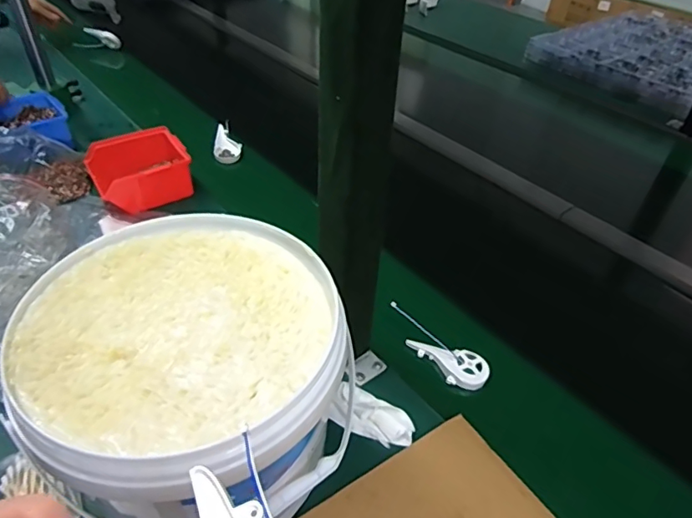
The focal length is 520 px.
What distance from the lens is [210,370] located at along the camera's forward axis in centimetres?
34.9

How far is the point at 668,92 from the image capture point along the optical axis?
109.5 centimetres

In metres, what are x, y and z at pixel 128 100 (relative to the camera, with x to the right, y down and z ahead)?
(-0.493, -0.359, 1.170)

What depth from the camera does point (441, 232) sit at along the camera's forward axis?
3.761 feet

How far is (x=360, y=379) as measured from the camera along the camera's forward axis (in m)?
0.555

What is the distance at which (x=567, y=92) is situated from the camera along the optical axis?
1.327 m

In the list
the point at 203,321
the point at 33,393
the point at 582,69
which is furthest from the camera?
the point at 582,69

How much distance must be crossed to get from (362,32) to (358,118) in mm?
62

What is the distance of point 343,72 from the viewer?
35.9 centimetres

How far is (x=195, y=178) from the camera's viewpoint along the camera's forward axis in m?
0.930

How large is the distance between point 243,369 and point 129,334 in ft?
0.302

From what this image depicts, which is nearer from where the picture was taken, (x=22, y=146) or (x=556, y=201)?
(x=22, y=146)

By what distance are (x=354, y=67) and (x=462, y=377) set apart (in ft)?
1.170

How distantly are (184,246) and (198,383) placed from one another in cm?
14.7

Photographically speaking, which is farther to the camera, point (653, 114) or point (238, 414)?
point (653, 114)

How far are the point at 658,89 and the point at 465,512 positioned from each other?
1044 mm

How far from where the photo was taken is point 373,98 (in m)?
0.375

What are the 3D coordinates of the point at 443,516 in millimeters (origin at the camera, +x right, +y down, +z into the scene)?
(83, 219, 439)

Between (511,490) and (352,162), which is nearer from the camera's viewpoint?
(352,162)

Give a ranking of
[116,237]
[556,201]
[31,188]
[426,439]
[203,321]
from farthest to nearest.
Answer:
[556,201] > [31,188] > [426,439] > [116,237] > [203,321]

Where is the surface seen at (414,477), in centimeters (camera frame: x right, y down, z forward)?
(6.1, 19.6, 46.3)

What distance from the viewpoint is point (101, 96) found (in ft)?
3.557

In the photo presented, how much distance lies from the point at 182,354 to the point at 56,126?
2.334 ft
